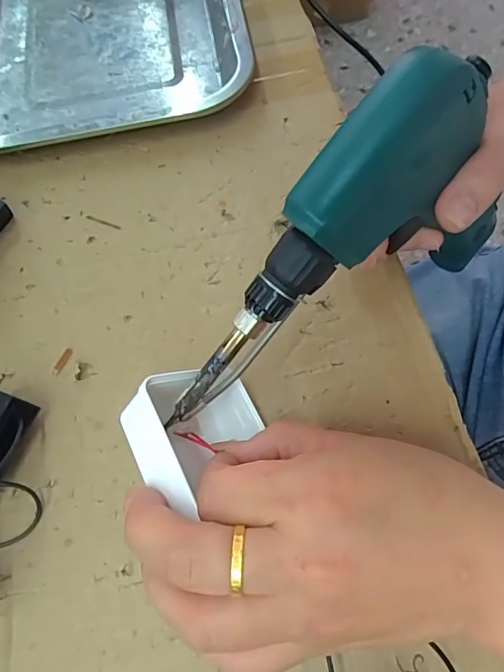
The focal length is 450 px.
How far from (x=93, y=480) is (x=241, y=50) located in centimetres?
27.8

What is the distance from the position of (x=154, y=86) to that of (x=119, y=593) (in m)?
0.309

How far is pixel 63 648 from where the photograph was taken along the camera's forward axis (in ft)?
0.651

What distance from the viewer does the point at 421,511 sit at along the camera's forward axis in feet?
0.458

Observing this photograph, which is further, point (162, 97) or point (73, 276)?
point (162, 97)

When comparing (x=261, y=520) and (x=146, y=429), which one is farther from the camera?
(x=146, y=429)

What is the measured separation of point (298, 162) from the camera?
278 mm

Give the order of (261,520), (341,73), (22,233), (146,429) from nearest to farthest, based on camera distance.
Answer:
(261,520) → (146,429) → (22,233) → (341,73)

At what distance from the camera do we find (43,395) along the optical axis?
24.3 cm

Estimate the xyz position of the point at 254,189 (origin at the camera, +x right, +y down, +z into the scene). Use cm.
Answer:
(0.3, -9.1, 27.6)

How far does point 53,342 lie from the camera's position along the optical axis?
25.4 centimetres

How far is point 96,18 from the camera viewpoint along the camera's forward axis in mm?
349

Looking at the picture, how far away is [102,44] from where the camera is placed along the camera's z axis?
13.22 inches

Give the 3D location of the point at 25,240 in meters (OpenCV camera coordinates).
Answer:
(-0.135, -0.058, 0.281)

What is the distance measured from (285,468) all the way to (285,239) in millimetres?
86

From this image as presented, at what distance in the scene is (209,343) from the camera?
0.242 meters

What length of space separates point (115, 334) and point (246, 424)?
92mm

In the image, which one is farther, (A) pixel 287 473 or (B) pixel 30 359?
(B) pixel 30 359

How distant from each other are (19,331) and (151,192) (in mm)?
112

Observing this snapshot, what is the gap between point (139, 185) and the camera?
0.287m

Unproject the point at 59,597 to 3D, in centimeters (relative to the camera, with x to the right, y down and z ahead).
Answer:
(-8.3, 11.4, 20.6)

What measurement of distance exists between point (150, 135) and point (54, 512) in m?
0.230

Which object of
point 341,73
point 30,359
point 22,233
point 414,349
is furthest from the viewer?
point 341,73
